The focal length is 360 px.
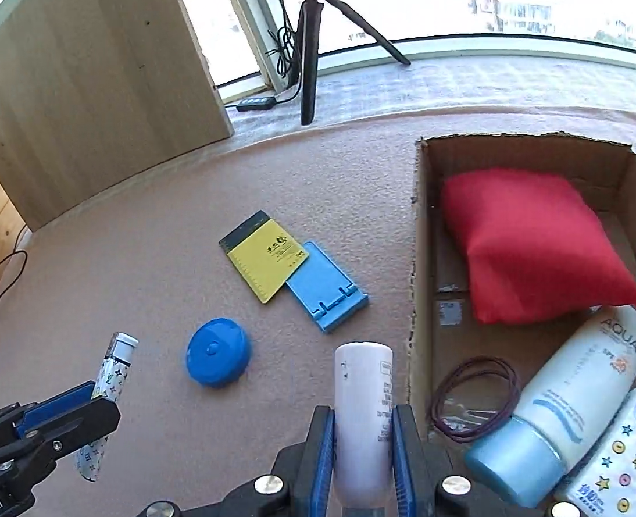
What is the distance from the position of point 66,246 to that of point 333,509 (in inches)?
21.71

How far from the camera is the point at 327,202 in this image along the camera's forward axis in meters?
0.31

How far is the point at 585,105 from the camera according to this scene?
1.044 feet

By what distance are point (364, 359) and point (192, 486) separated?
6.83 inches

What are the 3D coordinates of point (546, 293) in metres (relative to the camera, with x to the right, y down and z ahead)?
(0.113, 0.013, 0.152)

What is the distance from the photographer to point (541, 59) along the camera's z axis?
16.24 inches

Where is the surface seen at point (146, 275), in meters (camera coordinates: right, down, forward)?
(-0.177, 0.011, 0.340)

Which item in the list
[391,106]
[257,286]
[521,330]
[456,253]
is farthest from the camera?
[391,106]

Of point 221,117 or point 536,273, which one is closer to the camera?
point 536,273

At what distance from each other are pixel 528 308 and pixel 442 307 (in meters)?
0.06

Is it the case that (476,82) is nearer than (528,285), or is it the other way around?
(528,285)

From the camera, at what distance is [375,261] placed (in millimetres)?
255

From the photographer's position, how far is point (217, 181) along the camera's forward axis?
1.303 feet

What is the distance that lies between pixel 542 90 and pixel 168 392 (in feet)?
1.69

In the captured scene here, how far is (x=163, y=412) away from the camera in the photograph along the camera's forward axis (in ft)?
0.77

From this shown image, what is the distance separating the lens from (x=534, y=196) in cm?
18.6

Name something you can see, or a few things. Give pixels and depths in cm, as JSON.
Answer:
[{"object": "white bottle", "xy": [363, 415], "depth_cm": 10.2}]

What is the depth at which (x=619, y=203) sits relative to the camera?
202 millimetres
